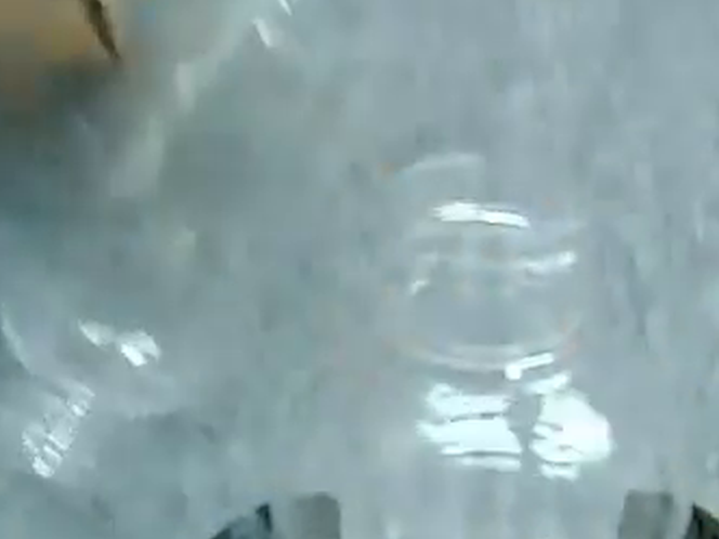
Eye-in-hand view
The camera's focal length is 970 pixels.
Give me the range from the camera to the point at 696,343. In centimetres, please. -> about 22.3 cm
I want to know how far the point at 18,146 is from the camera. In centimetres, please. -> about 22.1 cm
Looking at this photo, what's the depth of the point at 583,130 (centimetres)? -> about 22.9 cm
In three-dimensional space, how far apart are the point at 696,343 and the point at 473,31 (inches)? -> about 3.6 in
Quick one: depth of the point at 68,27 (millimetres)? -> about 201 mm
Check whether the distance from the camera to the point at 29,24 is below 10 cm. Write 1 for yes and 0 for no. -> 0
